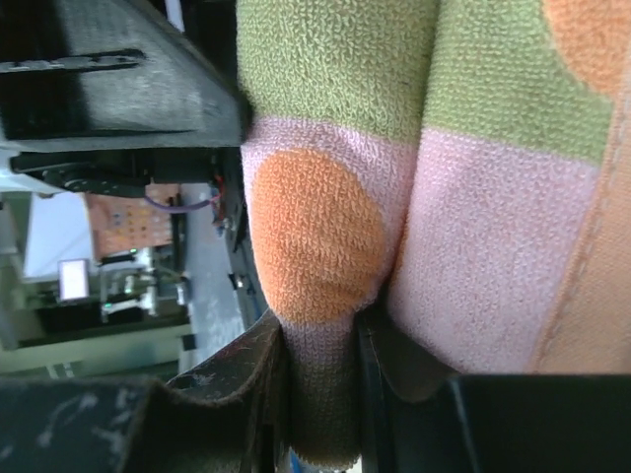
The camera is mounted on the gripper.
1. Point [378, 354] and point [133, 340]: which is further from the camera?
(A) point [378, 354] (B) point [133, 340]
B
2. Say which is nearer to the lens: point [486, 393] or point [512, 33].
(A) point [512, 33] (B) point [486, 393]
B
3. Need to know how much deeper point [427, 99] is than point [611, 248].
0.8 inches
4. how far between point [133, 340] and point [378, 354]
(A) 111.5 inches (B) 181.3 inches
B
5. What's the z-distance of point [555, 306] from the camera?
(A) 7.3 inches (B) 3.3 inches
B
